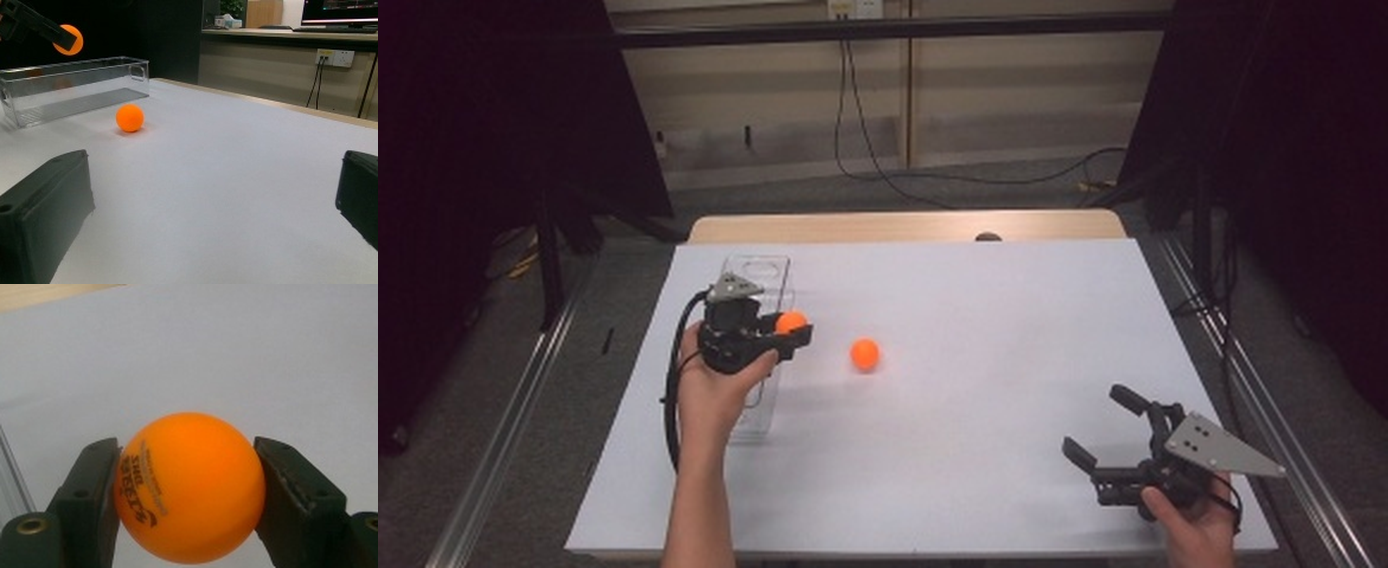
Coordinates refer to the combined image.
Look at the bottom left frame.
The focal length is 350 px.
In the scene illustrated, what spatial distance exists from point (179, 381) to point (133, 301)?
0.384 feet

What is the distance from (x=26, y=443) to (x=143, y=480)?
7.47 inches

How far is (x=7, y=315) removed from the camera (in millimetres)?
307

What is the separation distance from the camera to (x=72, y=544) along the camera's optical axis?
0.071 m

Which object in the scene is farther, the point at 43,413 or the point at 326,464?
the point at 326,464

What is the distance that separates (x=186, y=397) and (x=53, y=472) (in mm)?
124

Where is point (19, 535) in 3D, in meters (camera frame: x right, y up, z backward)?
(-0.032, -0.021, -0.062)

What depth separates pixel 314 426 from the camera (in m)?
0.304

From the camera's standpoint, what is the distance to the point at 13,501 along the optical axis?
205 millimetres

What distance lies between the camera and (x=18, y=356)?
0.918 feet

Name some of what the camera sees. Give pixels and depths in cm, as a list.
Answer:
- orange ball (190, 487): 6.8 cm

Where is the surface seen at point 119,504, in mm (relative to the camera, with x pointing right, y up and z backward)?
(-17, -19, -84)

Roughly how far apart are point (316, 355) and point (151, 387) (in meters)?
0.180

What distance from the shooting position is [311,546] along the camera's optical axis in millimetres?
71

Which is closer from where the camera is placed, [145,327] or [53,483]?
[53,483]

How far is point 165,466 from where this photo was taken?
0.070 m

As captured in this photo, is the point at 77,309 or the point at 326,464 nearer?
the point at 326,464

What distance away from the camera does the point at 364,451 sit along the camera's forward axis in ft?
0.977
